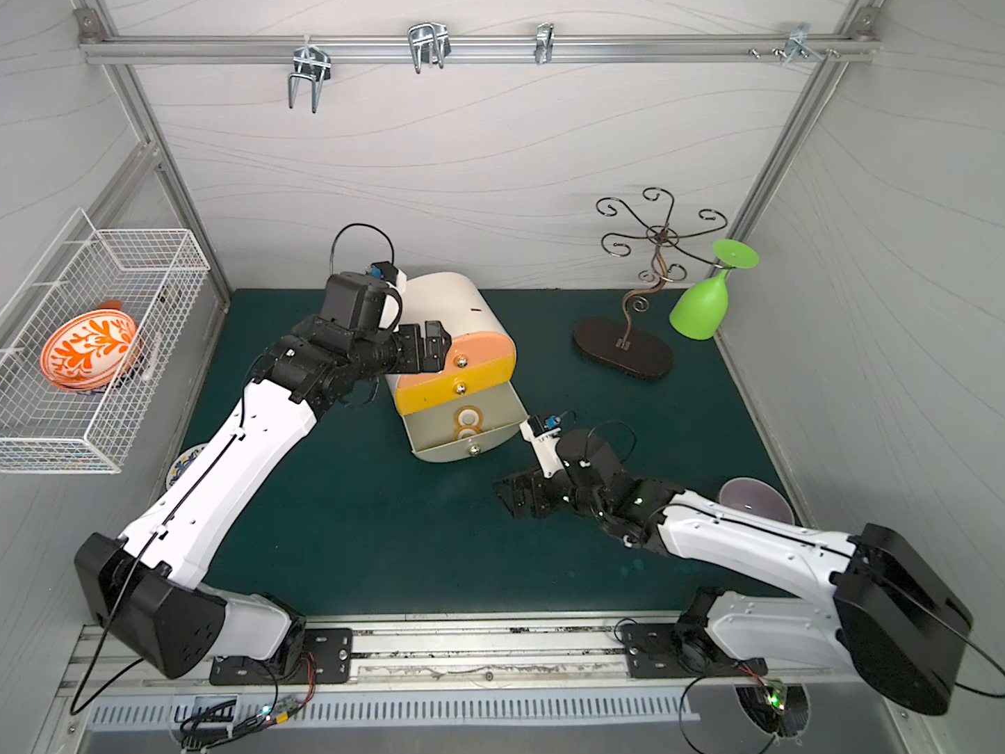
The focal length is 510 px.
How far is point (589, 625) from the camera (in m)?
0.79
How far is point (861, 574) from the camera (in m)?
0.47
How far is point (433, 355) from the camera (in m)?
0.66
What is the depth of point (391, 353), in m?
0.64
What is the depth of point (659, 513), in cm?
59.6
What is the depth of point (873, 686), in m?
0.45
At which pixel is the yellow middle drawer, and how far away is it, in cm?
(415, 396), 89.6 cm
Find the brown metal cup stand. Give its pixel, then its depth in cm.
(625, 348), 111.4 cm
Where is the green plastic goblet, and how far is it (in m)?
(699, 314), 0.888 m
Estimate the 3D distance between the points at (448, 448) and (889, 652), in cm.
58.8
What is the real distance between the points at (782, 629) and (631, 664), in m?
0.27
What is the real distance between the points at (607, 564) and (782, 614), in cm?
30.4
